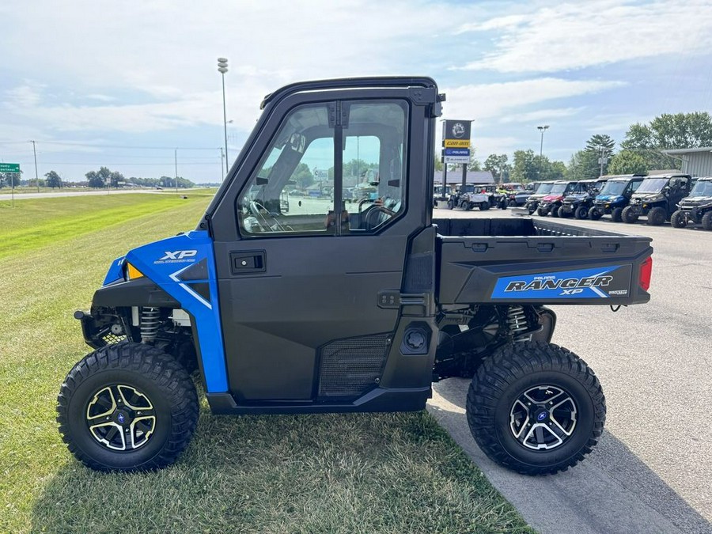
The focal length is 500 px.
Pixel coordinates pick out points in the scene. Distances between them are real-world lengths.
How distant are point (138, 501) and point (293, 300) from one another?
143 cm

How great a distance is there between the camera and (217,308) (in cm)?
295

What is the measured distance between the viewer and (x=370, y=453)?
334cm

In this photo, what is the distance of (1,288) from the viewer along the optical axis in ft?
29.4

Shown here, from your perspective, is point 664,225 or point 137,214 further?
point 137,214

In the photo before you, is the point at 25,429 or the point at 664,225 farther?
the point at 664,225

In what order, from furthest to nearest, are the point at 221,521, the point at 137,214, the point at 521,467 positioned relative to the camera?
the point at 137,214, the point at 521,467, the point at 221,521

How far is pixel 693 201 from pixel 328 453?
66.9ft

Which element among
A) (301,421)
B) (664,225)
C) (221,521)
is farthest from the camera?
(664,225)

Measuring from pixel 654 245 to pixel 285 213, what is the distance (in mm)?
13807

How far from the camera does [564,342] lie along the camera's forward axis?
591cm

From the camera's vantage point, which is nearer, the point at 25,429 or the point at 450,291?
the point at 450,291

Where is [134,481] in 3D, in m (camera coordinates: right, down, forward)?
(-1.33, 1.29, 3.02)

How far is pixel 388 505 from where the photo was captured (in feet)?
9.18

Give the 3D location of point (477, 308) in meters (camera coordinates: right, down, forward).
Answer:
(0.85, 0.29, 3.52)

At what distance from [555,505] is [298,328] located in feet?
5.89

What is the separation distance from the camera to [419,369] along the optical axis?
10.1 feet

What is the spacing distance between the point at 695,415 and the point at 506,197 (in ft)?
113

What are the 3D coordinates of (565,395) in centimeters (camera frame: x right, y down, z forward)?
(132, 81, 317)

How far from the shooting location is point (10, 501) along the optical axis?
286cm

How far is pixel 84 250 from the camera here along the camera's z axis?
13453 millimetres

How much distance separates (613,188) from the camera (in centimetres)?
2395

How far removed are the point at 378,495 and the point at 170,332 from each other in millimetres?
1720
